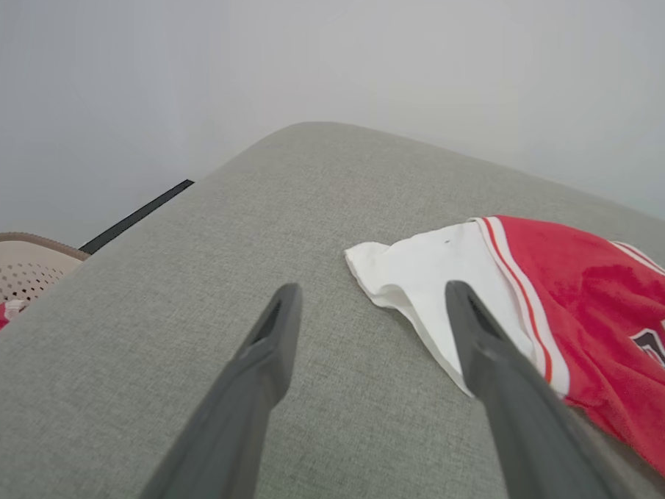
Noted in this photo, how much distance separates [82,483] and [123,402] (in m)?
0.038

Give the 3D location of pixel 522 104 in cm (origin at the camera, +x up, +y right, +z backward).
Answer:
(21.3, 27.6, -48.9)

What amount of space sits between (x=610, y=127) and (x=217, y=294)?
55.7 centimetres

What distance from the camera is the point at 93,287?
25.0 centimetres

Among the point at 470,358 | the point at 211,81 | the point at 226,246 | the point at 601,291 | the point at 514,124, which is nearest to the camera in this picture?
the point at 470,358

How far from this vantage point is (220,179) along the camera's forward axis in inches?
13.51

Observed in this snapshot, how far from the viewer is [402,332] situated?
0.720 feet

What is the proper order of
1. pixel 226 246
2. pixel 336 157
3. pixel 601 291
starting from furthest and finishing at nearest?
1. pixel 336 157
2. pixel 226 246
3. pixel 601 291

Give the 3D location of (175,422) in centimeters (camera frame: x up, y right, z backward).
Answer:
(-8.7, -7.8, -19.1)

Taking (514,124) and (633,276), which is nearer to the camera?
(633,276)

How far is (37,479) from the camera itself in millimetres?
176

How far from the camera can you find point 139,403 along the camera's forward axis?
19.8 centimetres

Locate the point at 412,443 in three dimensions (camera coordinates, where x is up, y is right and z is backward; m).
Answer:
(-0.097, 0.040, -0.178)

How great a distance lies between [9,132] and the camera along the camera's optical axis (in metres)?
0.509

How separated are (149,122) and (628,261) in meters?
0.772

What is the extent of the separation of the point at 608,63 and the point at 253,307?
1.737 feet

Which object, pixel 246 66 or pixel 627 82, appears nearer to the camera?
pixel 627 82

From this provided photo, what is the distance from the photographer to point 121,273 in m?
0.257

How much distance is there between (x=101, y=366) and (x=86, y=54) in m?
0.558

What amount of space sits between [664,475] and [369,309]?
17.2cm

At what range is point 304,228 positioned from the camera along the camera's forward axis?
28.9cm

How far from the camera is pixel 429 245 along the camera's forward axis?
0.258m

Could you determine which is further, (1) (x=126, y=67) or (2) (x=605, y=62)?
(1) (x=126, y=67)
